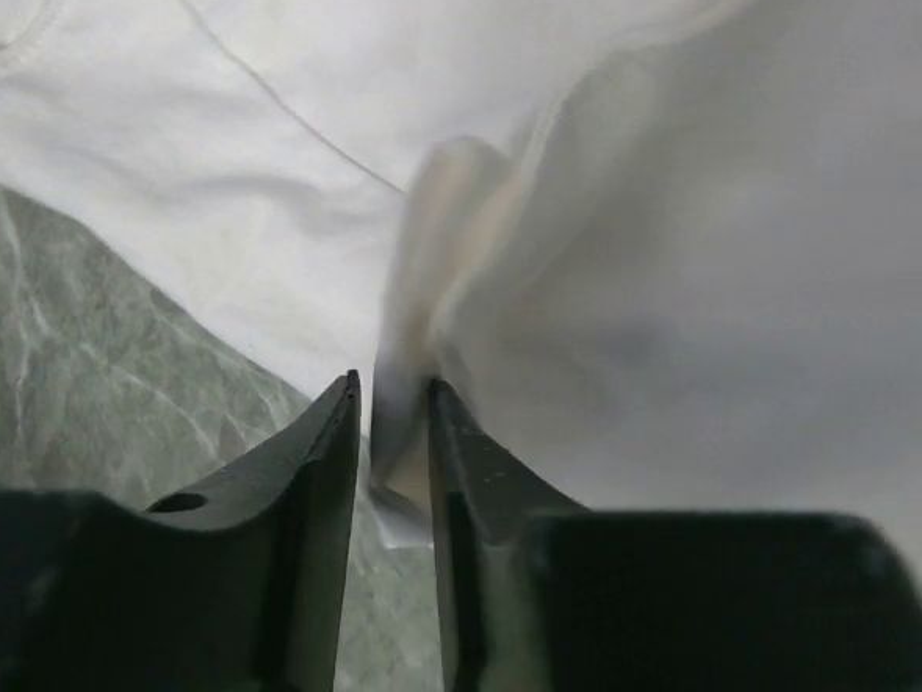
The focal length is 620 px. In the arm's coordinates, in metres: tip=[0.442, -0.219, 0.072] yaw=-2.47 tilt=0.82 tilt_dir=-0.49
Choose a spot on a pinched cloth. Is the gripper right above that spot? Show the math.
Pinched cloth: pixel (398, 409)
Where the gripper would land: (394, 392)
Offset right in the picture ≈ 0.001 m
Offset up in the picture ≈ -0.003 m
Picture right, in the arm's axes = (cos(yaw), sin(yaw)) = (cos(-2.47), sin(-2.47)) = (-0.783, -0.622)
Picture up, in the arm's axes = (-sin(yaw), cos(yaw)) = (0.622, -0.783)
Move = offset right × picture right + offset up × picture up = 0.001 × (-0.783, -0.622) + (-0.003) × (0.622, -0.783) = (-0.003, 0.002) m
New position = tip + move = (0.442, -0.219) + (-0.003, 0.002) = (0.439, -0.217) m
Distance to move = √((-0.003)² + 0.002²) = 0.004 m
Lined up (within 0.02 m)? 0.004 < 0.02, so yes
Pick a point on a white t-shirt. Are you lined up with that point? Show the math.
White t-shirt: pixel (578, 254)
Where the gripper would land: (394, 392)
Offset right in the picture ≈ 0.036 m
Offset up in the picture ≈ 0.034 m
Picture right, in the arm's axes = (cos(yaw), sin(yaw)) = (cos(-2.47), sin(-2.47)) = (-0.783, -0.622)
Picture up, in the arm's axes = (-sin(yaw), cos(yaw)) = (0.622, -0.783)
Move = offset right × picture right + offset up × picture up = 0.036 × (-0.783, -0.622) + 0.034 × (0.622, -0.783) = (-0.007, -0.049) m
New position = tip + move = (0.442, -0.219) + (-0.007, -0.049) = (0.435, -0.268) m
Distance to move = √((-0.007)² + (-0.049)²) = 0.049 m
Lined up (within 0.02 m)? 0.049 ≥ 0.02, so no
